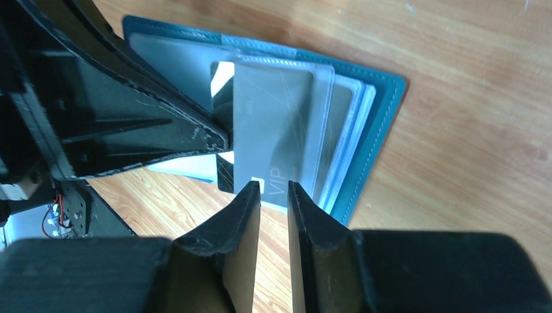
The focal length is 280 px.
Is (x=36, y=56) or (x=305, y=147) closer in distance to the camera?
(x=36, y=56)

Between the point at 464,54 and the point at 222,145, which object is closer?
the point at 464,54

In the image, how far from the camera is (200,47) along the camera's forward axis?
0.513 feet

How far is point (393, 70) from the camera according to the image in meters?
0.137

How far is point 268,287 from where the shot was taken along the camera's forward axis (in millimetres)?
223

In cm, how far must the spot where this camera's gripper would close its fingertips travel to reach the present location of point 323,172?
3.7

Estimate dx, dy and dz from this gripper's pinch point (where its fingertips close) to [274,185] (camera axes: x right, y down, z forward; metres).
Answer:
(0.007, 0.001, 0.021)

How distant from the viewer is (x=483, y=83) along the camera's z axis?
119 mm

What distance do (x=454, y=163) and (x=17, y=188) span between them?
195 mm

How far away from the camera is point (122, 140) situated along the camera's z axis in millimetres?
147

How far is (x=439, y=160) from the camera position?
134mm

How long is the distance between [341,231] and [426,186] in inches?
3.26

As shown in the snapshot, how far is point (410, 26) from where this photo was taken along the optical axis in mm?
129

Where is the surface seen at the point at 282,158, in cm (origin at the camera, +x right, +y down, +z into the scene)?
(0.5, 0.2, 16.0)

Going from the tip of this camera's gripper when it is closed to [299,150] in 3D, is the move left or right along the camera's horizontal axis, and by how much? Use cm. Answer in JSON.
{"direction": "right", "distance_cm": 2.1}

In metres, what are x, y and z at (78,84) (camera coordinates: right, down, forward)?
(-0.089, -0.032, 0.126)

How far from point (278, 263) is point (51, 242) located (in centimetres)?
19.3

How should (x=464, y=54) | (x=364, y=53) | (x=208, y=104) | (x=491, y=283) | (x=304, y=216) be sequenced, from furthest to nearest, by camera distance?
(x=208, y=104) → (x=364, y=53) → (x=464, y=54) → (x=304, y=216) → (x=491, y=283)

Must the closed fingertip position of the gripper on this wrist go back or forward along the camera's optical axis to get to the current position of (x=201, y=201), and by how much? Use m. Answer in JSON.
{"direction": "forward", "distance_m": 0.097}

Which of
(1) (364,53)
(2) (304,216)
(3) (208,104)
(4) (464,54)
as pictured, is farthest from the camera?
(3) (208,104)

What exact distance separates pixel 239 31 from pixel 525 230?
0.186 m

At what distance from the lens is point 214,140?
0.517 ft

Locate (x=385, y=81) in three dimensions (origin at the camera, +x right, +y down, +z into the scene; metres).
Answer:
(0.055, -0.036, 0.137)

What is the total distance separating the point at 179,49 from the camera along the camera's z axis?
0.518ft

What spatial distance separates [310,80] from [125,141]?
0.101 m

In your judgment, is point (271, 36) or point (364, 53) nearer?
point (364, 53)

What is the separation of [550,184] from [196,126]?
0.531 ft
